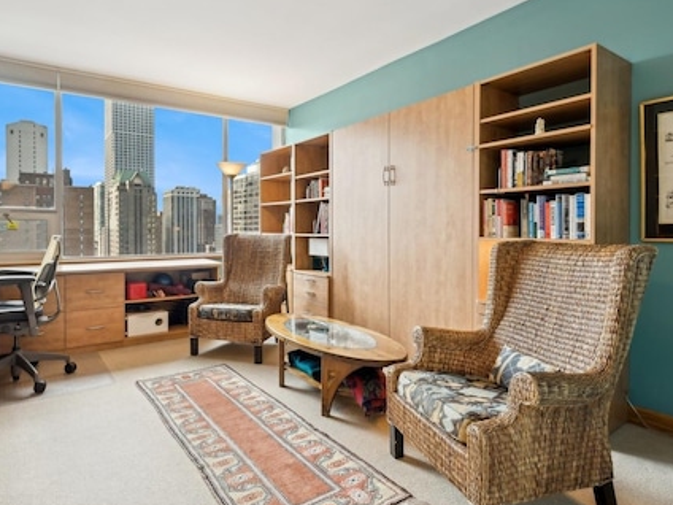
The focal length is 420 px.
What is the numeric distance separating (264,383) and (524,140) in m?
2.39

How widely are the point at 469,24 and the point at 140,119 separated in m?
3.58

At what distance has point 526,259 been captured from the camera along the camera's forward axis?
231 centimetres

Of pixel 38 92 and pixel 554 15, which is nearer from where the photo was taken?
pixel 554 15

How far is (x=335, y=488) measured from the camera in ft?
6.20

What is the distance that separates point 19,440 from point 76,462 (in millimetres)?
455

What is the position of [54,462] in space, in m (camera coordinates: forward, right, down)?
(1.93, -1.38, 1.02)

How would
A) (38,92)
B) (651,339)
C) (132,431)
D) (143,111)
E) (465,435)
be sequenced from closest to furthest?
(465,435) < (132,431) < (651,339) < (38,92) < (143,111)

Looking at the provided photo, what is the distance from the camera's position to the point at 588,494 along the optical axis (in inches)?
79.0

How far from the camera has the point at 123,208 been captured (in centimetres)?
451

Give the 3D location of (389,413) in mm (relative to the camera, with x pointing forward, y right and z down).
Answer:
(2160, 244, 796)

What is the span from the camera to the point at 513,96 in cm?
310

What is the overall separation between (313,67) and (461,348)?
3.25 m

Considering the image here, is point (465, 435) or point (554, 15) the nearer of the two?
point (465, 435)

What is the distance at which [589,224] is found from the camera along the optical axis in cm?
243

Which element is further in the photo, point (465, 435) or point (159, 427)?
point (159, 427)

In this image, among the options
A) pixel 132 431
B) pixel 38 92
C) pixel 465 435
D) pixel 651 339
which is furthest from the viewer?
pixel 38 92

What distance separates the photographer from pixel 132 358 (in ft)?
11.5

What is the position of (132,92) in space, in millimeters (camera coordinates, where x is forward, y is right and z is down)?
(4300, -2291, -1783)

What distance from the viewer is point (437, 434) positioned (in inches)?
70.4

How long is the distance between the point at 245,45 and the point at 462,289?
2764 millimetres

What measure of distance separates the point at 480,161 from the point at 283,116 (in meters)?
3.43

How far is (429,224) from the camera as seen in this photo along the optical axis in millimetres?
3219
